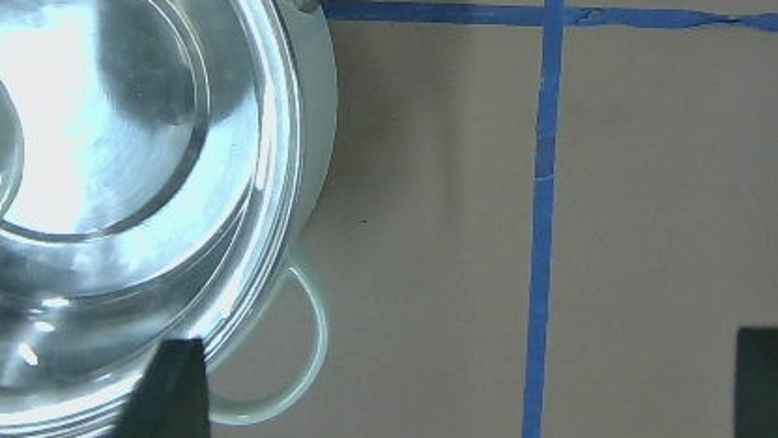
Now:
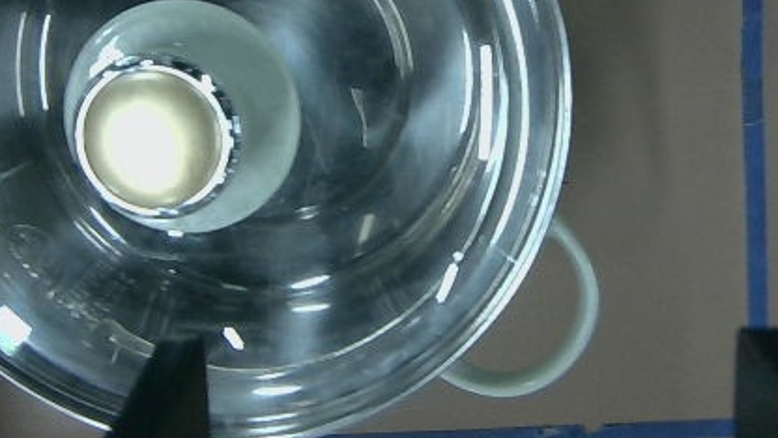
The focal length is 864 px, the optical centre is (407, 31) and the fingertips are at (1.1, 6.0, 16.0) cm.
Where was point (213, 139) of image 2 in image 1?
out of view
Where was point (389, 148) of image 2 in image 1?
[181, 180]
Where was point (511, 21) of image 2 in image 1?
[266, 75]
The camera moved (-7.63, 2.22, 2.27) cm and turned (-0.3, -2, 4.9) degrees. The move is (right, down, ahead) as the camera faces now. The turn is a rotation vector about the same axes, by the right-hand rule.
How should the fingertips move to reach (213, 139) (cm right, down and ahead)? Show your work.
In image 1: out of view, so can't triangulate
Depth ≈ 22.7 cm
Right of the camera = (x − centre x) × depth ÷ focal length = (213 − 407) × 22.7 ÷ 864 = -5.1 cm
Down from the camera = (y − centre y) × depth ÷ focal length = (139 − 31) × 22.7 ÷ 864 = 2.8 cm
From the fingertips = (right, down, depth) − fingertips = (-5.1, 2.8, 22.7) − (1.1, 6.0, 16.0) = (-6.2, -3.2, 6.7) cm
Would closing now pinch that exact spot? no
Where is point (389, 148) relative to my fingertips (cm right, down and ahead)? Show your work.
In image 1: (181, 180)
Lens distortion: small
Corrected for the turn = (181, 180) rotated by (0.3, 2, -4.9) degrees = (226, 191)
Shift in x = 226 − 389 = -163 px
Pixels from centre = 226 − 407 = -181 px
Depth = (focal length × move right − pixels from centre × move ahead) ÷ shift = (864 × (-7.63) − (-181) × 2.27) ÷ (-163) = (-6592.32 − (-410.87)) ÷ (-163) = -6181.45 ÷ (-163) = 37.9 cm
Right of the camera = (x − centre x) × depth ÷ focal length = (389 − 407) × 37.9 ÷ 864 = -0.8 cm
Down from the camera = (y − centre y) × depth ÷ focal length = (148 − 31) × 37.9 ÷ 864 = 5.1 cm
From the fingertips = (right, down, depth) − fingertips = (-0.8, 5.1, 37.9) − (1.1, 6.0, 16.0) = (-1.9, -0.9, 21.9) cm
Would closing now pinch that exact spot? no
